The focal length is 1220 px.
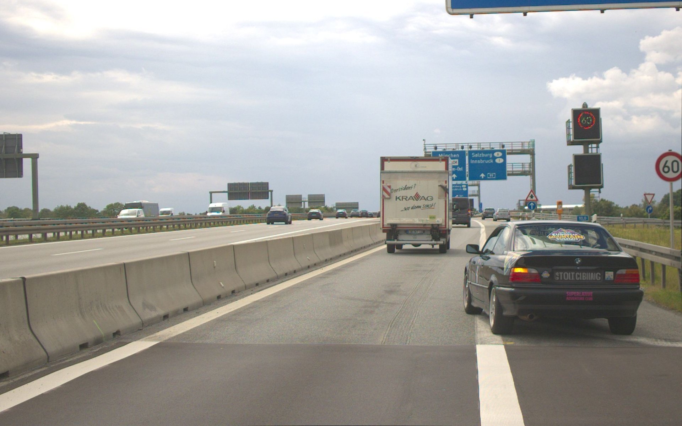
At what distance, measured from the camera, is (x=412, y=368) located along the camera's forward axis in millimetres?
11635

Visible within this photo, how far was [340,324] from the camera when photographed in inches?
620

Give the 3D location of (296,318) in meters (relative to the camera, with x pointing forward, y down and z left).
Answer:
(16.68, 1.49, 0.59)

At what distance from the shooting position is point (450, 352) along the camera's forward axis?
12687 millimetres

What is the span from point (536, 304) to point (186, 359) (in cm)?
386

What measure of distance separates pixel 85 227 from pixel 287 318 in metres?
42.6

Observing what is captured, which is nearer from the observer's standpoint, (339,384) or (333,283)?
(339,384)

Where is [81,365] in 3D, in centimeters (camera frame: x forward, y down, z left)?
(1157, 148, 244)

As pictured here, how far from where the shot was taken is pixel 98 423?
28.2 ft

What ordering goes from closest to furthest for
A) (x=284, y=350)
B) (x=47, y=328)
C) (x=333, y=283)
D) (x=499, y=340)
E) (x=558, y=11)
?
1. (x=47, y=328)
2. (x=284, y=350)
3. (x=499, y=340)
4. (x=558, y=11)
5. (x=333, y=283)

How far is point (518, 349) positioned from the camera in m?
13.0

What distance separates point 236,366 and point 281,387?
1.64 m

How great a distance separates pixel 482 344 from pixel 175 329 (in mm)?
3926

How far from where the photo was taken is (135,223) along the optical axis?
67.9 m

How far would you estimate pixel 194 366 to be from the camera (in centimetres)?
1160

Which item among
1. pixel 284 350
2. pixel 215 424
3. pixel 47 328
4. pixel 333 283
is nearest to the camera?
pixel 215 424

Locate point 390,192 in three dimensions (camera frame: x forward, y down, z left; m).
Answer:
(38.40, -0.52, -1.64)

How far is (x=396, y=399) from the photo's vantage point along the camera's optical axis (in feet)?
31.4

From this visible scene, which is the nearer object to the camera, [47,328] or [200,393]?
[200,393]

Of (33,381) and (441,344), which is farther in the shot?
(441,344)

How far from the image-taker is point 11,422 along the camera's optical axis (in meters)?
8.64

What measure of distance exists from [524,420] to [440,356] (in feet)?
11.9

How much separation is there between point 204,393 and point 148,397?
46 centimetres
